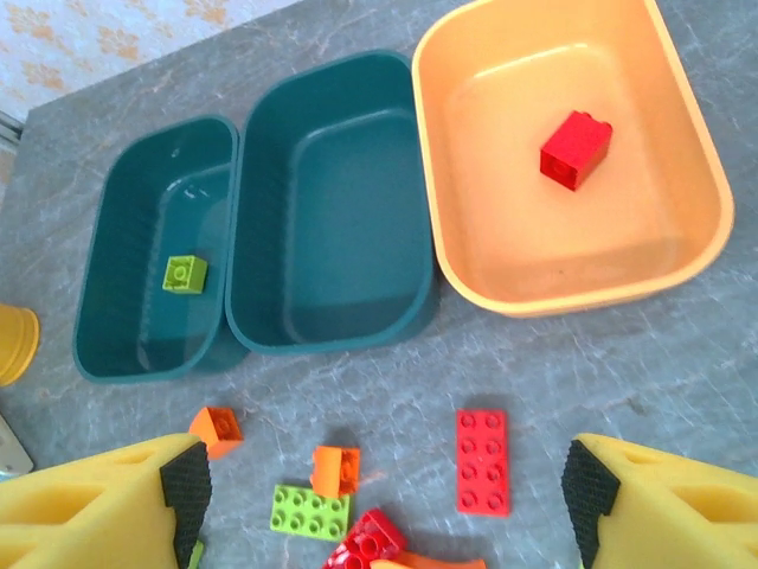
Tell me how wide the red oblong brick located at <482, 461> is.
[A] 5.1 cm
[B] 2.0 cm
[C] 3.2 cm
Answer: C
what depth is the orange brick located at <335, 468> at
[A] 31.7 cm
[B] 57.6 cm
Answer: A
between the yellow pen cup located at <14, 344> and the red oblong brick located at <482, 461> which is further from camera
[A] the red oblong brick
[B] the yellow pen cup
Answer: B
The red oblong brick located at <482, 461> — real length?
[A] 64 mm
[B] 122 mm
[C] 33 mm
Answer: A
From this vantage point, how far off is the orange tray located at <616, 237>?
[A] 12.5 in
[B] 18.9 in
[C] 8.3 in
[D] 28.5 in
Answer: A
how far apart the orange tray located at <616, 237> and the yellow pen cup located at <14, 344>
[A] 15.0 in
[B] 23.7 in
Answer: B
